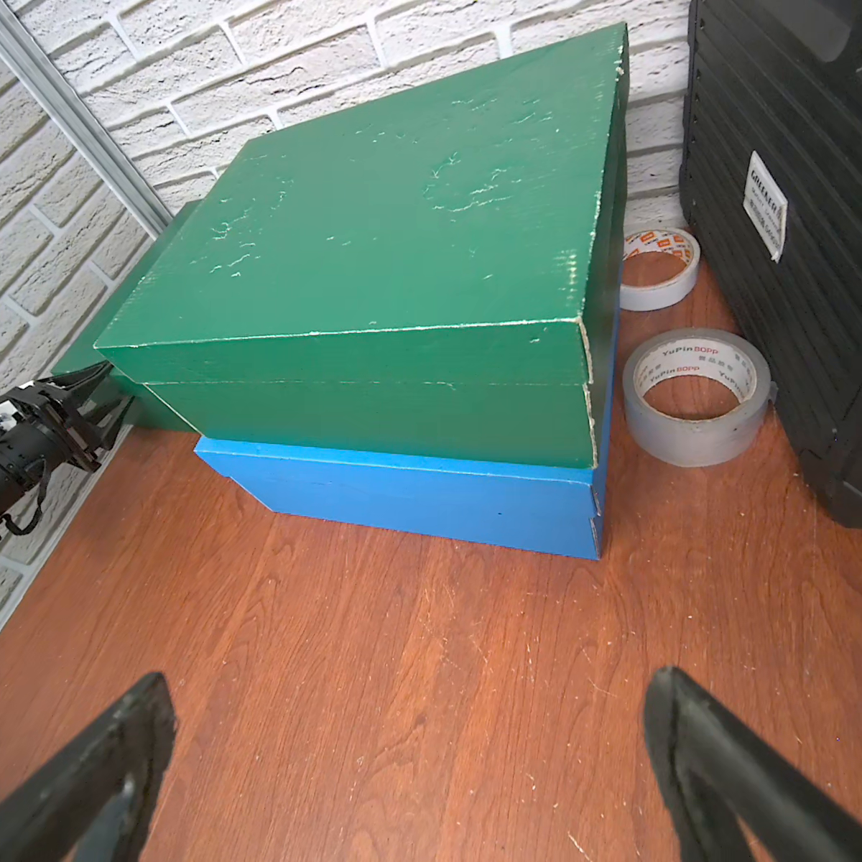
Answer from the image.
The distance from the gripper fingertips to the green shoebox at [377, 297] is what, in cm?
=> 19.5 cm
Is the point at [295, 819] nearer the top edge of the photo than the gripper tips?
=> no
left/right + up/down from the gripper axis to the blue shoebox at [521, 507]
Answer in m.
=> 0.067 m to the right, 0.107 m down
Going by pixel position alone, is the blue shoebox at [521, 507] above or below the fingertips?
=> above
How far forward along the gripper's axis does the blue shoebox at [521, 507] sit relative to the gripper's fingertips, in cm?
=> 21.2 cm
